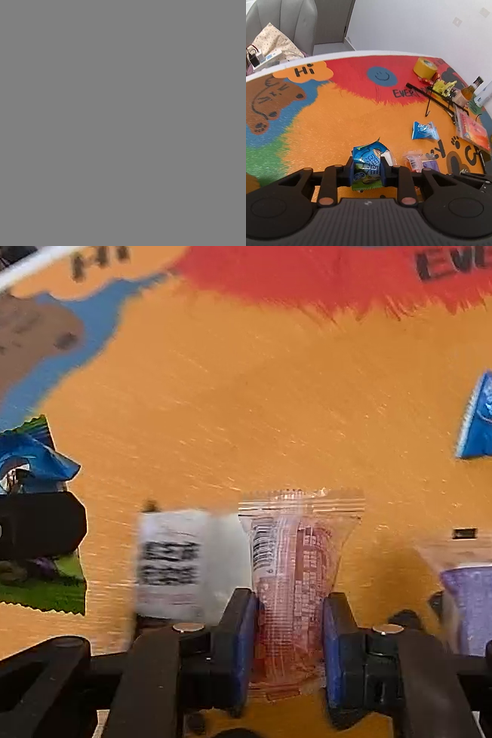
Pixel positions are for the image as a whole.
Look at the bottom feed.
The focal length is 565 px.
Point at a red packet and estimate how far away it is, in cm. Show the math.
Pixel: (297, 574)
Edge pixels: (298, 490), (315, 679)
Size in the image = √((315 - 298)² + (679 - 490)²) = 190 px
True size ≈ 5.0 cm
Distance from the camera = focal length · true size / size in the image = 565 · 5.0 / 190 = 14.9 cm
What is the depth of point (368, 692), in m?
0.10
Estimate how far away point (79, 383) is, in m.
0.34
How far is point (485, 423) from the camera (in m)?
0.24
